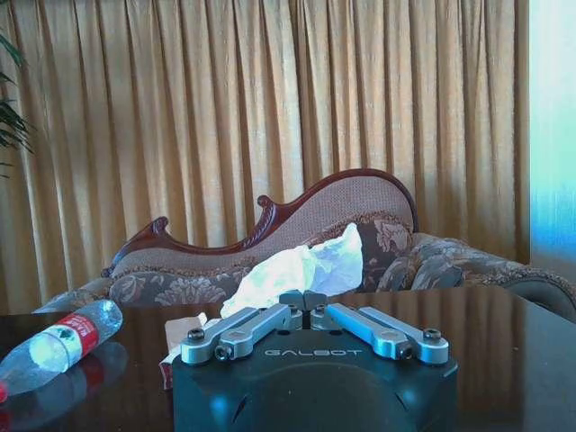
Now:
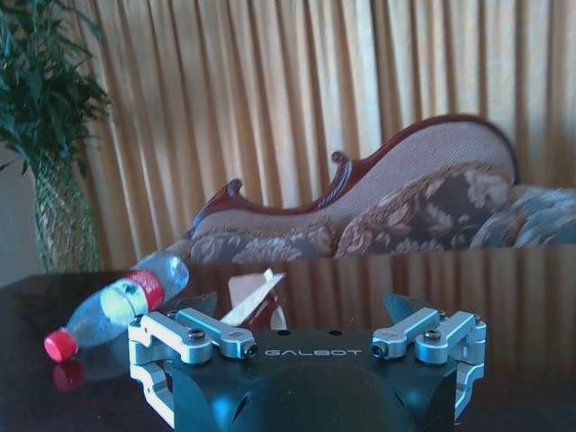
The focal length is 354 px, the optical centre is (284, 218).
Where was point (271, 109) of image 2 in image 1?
[200, 150]
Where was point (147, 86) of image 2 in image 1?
[69, 116]
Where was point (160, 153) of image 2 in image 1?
[79, 185]
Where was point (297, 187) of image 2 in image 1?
[222, 227]
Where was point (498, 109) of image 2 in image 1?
[400, 166]
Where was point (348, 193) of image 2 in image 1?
[272, 234]
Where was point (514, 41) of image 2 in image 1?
[412, 112]
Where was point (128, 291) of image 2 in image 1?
[63, 336]
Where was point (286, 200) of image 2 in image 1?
[211, 239]
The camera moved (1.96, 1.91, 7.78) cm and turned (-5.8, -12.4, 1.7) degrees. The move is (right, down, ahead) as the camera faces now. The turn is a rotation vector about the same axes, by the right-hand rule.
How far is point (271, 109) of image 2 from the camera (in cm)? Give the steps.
In image 1: (200, 150)
Lens distortion: small
With the camera's turn undone = (200, 150) rotated by (5.8, 12.4, -1.7) degrees = (275, 116)
Parallax in y = 116 - 109 = 7 px, too small to triangulate
Estimated depth ~ 229.9 cm
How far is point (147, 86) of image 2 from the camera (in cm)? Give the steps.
In image 1: (69, 116)
Lens distortion: small
With the camera's turn undone = (69, 116) rotated by (5.8, 12.4, -1.7) degrees = (155, 93)
Parallax in x = 155 - 147 = 8 px, too small to triangulate
Estimated depth ~ 242.6 cm
